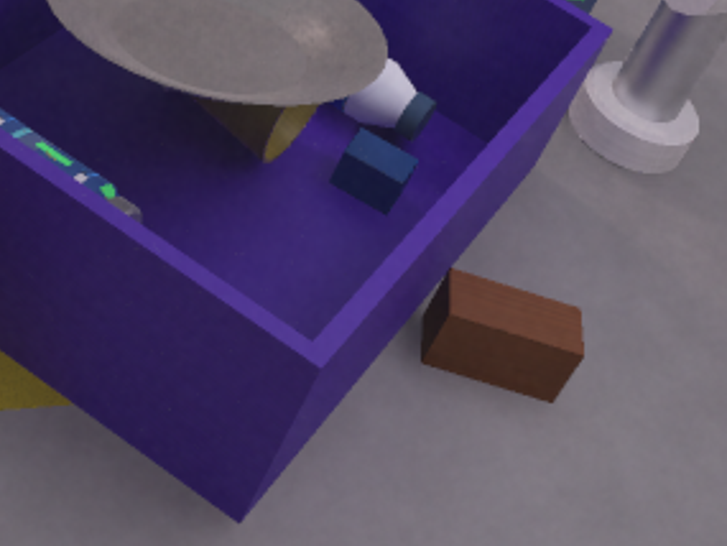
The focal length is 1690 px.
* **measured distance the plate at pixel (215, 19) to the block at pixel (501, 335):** 24 centimetres
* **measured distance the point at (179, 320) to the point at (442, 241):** 18 centimetres
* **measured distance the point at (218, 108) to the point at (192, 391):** 25 centimetres
